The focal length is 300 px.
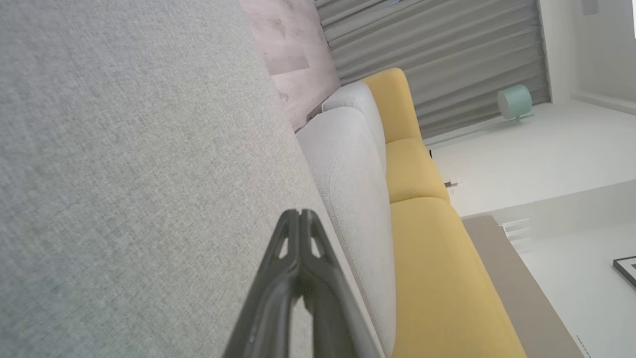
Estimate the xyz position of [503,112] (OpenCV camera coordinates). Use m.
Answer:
(1.777, -0.638, 3.030)

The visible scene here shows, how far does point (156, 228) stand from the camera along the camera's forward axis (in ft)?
0.452

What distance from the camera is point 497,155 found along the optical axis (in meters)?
2.603

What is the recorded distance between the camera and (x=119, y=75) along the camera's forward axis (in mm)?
143

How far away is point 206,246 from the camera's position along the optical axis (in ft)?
0.543

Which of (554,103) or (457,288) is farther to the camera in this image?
(554,103)

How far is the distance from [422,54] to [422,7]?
0.444 metres

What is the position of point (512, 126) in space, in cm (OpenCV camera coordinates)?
(189.3, -50.8, 306.8)

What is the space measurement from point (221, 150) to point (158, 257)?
0.091 metres

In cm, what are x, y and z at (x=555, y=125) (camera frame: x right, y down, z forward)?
(206.9, -46.7, 274.5)

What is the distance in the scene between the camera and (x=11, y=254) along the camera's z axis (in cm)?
8.5

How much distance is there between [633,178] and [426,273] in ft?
4.895

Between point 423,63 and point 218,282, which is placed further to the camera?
point 423,63

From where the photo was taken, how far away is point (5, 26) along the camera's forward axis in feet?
0.327

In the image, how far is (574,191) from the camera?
178.0 centimetres

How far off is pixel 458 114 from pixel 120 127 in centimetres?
384.9

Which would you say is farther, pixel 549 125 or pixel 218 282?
pixel 549 125

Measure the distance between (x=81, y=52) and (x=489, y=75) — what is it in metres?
3.884

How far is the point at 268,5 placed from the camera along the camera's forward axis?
1724 mm

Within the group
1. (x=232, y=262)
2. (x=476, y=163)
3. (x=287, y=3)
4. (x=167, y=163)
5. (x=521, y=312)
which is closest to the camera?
(x=167, y=163)

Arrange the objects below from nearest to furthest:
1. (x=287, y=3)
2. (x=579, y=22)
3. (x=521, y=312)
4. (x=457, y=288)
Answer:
(x=457, y=288) < (x=521, y=312) < (x=287, y=3) < (x=579, y=22)

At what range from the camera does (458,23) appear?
320.8 cm

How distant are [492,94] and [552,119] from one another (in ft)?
2.245
